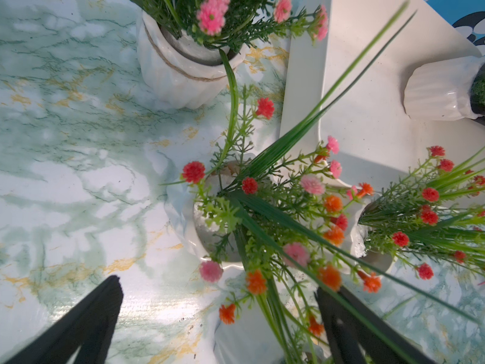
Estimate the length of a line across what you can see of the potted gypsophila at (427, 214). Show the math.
True span ~ 8.7 cm
Edges: (427, 158), (427, 279)
Span in the image = 279 - 158 = 121 px
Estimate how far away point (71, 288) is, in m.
0.181
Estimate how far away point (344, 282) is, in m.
0.312
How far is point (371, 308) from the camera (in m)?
0.331
